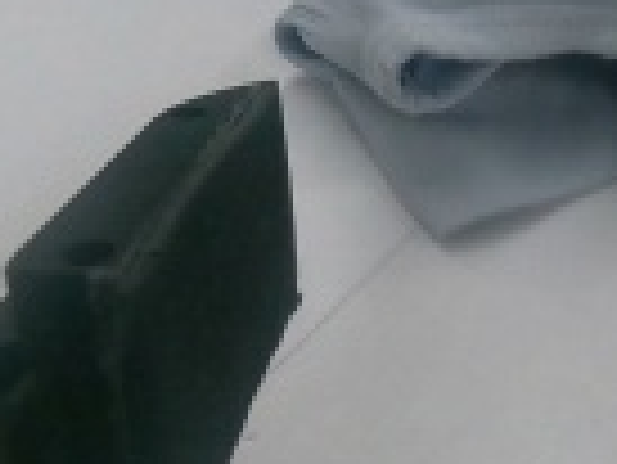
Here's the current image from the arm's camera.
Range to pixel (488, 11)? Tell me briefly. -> It's about 10.0 inches away.
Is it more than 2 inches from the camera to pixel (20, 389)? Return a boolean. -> True
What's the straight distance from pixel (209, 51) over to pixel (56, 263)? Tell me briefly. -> They're about 9.7 inches apart.
